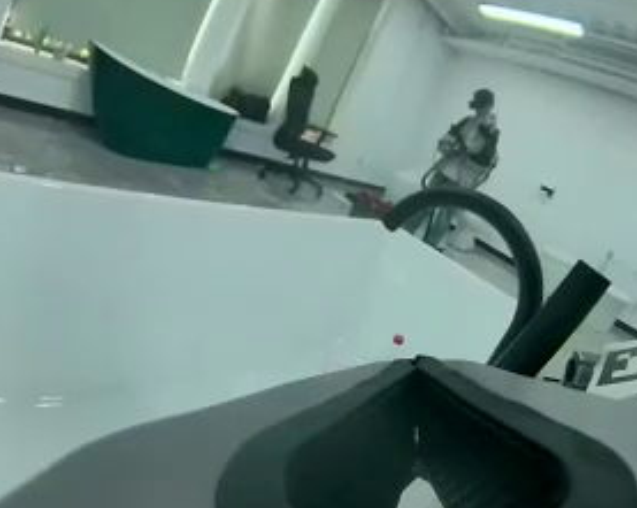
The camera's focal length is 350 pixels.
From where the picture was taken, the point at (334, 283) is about 1.36 meters away.
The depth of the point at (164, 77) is 3.32 meters.
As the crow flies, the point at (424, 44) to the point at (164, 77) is 3.75 meters.
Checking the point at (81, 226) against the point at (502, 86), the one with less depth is the point at (81, 226).
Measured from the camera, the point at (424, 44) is 4.54 meters away.
